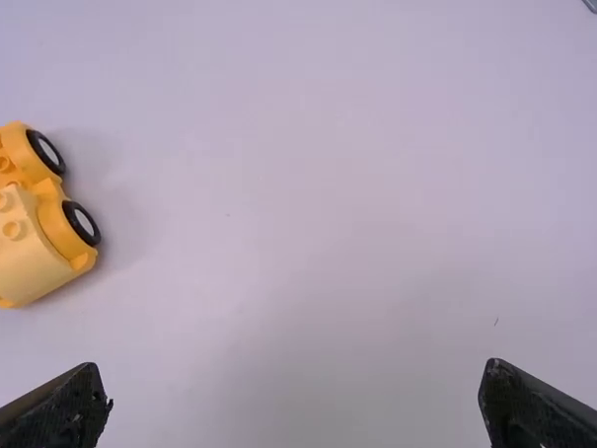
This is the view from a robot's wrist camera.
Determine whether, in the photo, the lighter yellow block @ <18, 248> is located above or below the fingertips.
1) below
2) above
2)
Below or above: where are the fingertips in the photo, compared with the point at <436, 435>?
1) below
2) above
2)
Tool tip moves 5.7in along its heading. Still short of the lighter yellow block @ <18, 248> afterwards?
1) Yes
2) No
2)
